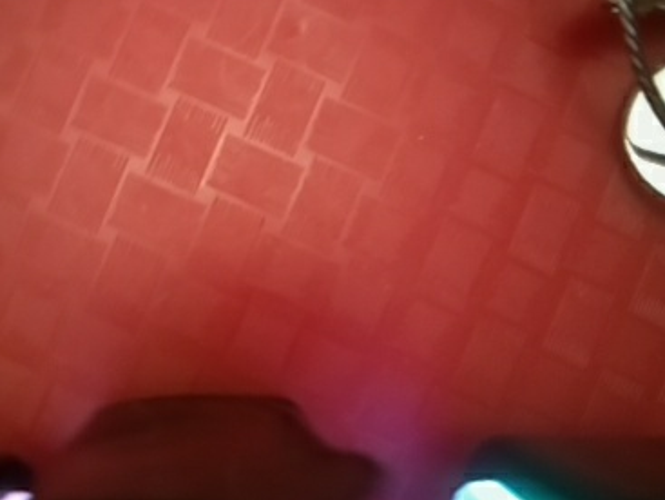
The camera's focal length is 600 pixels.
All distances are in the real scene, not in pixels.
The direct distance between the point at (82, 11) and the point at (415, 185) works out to 43 millimetres.
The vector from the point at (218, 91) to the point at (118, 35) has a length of 13 millimetres.
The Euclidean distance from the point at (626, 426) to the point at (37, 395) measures 69 millimetres.
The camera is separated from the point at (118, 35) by 66 millimetres.
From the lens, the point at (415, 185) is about 71 millimetres away.
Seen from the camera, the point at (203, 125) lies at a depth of 67 millimetres.
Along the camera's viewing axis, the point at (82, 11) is 66 millimetres out.
